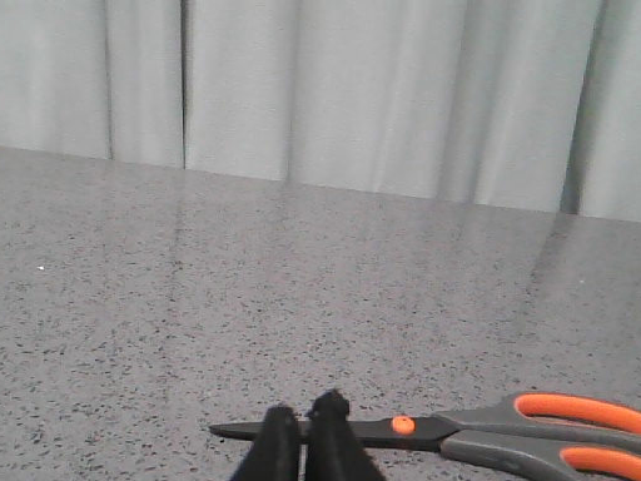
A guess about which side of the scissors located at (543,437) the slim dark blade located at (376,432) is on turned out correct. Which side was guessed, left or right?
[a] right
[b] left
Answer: [b]
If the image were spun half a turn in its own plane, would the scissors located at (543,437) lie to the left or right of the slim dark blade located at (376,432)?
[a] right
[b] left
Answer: [b]
